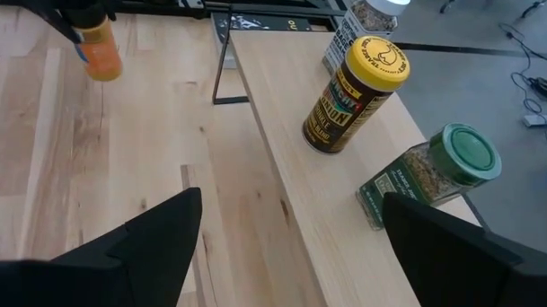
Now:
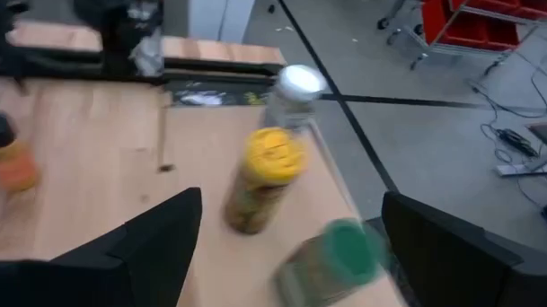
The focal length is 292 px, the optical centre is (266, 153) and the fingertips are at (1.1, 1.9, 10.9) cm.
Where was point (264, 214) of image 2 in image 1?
[350, 131]
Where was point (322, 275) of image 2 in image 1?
[435, 174]
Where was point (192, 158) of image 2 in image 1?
[265, 79]
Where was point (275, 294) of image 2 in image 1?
[359, 206]
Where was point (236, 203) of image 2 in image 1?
[326, 117]
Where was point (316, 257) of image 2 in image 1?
[427, 158]
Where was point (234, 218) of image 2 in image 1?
[319, 135]
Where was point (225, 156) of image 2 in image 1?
[295, 80]
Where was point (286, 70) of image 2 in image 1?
out of view
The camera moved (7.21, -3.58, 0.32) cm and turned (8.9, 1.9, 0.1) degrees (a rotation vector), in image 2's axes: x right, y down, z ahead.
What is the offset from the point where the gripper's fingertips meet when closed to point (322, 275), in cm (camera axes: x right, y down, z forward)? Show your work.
In image 1: (435, 174)
Lens distortion: small
Corrected for the turn = (435, 174) rotated by (-8.9, -1.9, -0.1) degrees = (426, 219)
Parallax in x = 426 - 322 = 104 px
Pixels from centre = 426 - 266 = 160 px
Depth = (focal length · move right - pixels from centre · move ahead) / parallax = (292 · 7.21 - 160 · 0.32) / 104 = (2105.32 - 51.2) / 104 = 2054.12 / 104 = 19.8 cm
Right of the camera = (x - centre x) · depth / focal length = (322 - 266) · 19.8 / 292 = 3.8 cm
Down from the camera = (y - centre y) · depth / focal length = (275 - 153) · 19.8 / 292 = 8.3 cm
Offset = (right, down, depth) - fingertips = (3.8, 8.3, 19.8) - (1.1, 1.9, 10.9) = (2.7, 6.4, 8.9) cm
If I closed now, would that point be between the fingertips? no
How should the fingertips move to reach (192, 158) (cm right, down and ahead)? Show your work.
In image 1: (265, 79)
Lens distortion: small
Corrected for the turn = (265, 79) rotated by (-8.9, -1.9, -0.1) degrees = (255, 126)
Parallax in x = 255 - 192 = 63 px
Pixels from centre = 255 - 266 = -11 px
Depth = (focal length · move right - pixels from centre · move ahead) / parallax = (292 · 7.21 - (-11) · 0.32) / 63 = (2105.32 - (-3.52)) / 63 = 2108.84 / 63 = 33.5 cm
Right of the camera = (x - centre x) · depth / focal length = (192 - 266) · 33.5 / 292 = -8.5 cm
Down from the camera = (y - centre y) · depth / focal length = (158 - 153) · 33.5 / 292 = 0.6 cm
Offset = (right, down, depth) - fingertips = (-8.5, 0.6, 33.5) - (1.1, 1.9, 10.9) = (-9.6, -1.3, 22.6) cm
If I closed now, would that point be between the fingertips? no
